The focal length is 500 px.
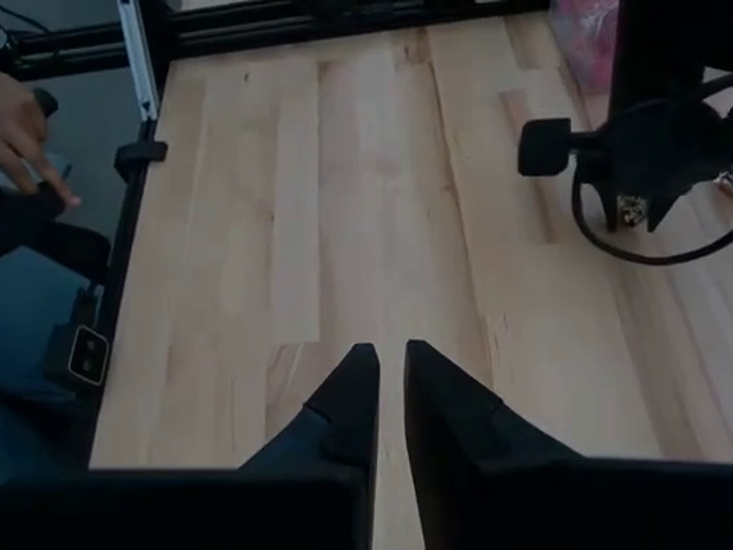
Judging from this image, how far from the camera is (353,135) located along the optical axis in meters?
0.545

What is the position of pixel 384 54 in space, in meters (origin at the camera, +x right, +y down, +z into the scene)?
(0.020, -0.269, 0.608)

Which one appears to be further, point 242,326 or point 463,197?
point 463,197

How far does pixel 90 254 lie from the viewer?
0.850m

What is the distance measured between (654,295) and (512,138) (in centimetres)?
20.6

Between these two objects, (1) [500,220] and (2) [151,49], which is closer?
(1) [500,220]

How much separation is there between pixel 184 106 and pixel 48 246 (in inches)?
18.74

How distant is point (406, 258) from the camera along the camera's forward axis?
46.4cm

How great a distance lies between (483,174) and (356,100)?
17.6 centimetres

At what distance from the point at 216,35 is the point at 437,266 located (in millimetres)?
436

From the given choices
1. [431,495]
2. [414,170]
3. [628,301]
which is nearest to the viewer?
[431,495]

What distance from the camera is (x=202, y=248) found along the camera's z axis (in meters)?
0.487

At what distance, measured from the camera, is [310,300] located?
0.451m

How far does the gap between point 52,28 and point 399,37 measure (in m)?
0.491

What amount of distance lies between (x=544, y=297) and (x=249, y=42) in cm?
48.1

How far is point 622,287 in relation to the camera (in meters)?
0.435

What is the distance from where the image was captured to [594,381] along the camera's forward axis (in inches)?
15.70

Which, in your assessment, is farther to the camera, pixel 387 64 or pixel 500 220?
pixel 387 64

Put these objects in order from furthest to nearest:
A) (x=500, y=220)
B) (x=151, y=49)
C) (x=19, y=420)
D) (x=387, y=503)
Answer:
1. (x=19, y=420)
2. (x=151, y=49)
3. (x=500, y=220)
4. (x=387, y=503)

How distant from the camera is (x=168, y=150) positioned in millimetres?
558

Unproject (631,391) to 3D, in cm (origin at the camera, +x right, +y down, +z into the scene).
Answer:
(20.2, 9.0, 39.3)

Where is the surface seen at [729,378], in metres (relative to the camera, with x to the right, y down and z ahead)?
(0.274, 0.078, 0.393)

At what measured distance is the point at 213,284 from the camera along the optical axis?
467 millimetres
